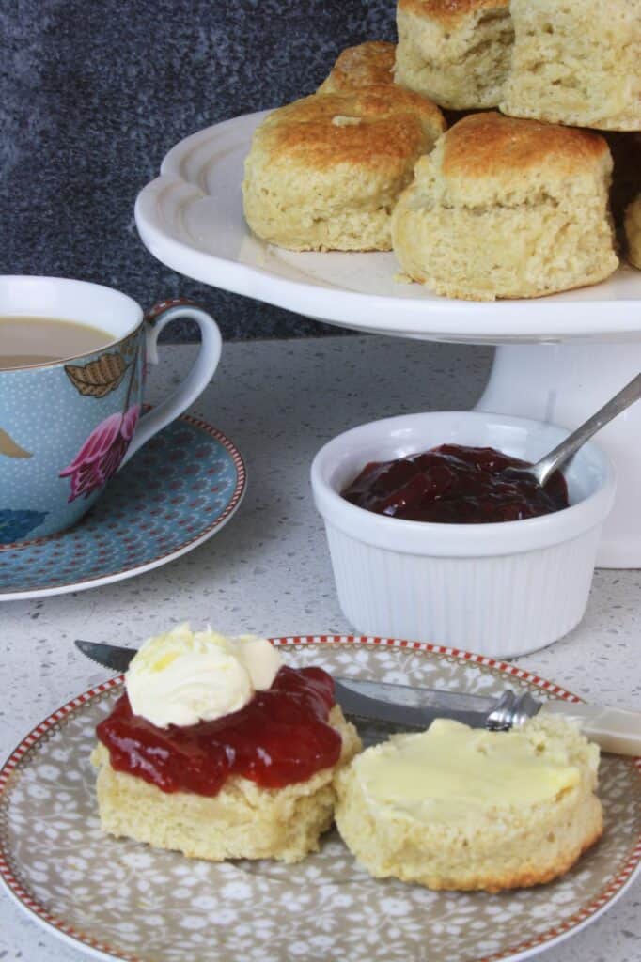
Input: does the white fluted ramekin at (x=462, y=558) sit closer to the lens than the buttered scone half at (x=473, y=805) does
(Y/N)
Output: N
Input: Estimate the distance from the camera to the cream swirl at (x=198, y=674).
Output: 52.5 centimeters
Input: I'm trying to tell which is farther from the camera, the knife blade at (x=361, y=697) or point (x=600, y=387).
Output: point (x=600, y=387)
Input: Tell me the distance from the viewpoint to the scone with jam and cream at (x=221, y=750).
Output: 52.1 centimeters
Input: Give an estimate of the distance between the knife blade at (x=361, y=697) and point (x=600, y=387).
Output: 16.6 centimeters
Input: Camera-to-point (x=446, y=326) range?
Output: 59.9 centimeters
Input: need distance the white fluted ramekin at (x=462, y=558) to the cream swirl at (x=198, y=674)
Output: 11.2 centimeters
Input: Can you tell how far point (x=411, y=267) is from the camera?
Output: 64.3 centimeters
